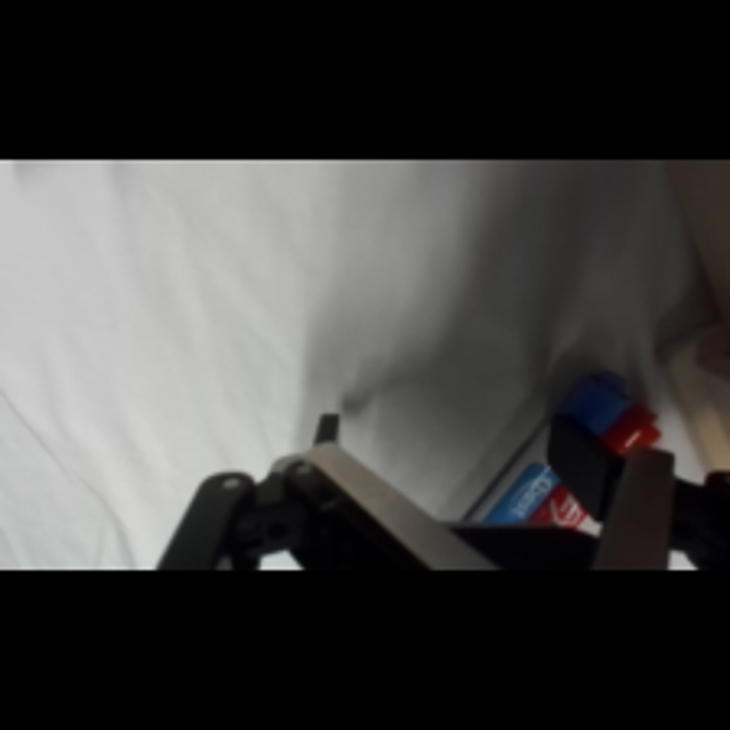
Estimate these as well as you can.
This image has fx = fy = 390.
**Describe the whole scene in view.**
A black and grey gripper reaches over a wrinkled white cloth, with a dark shadow falling across the middle and right. At the lower right, partly hidden by the gripper, are a blue and red object and a blue and red label with white lettering.

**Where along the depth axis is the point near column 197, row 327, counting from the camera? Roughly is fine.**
165 millimeters

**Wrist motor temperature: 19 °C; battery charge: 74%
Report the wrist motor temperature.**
19 °C

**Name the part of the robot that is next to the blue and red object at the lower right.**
A gripper finger

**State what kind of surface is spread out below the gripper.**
It is a white, wrinkled cloth.

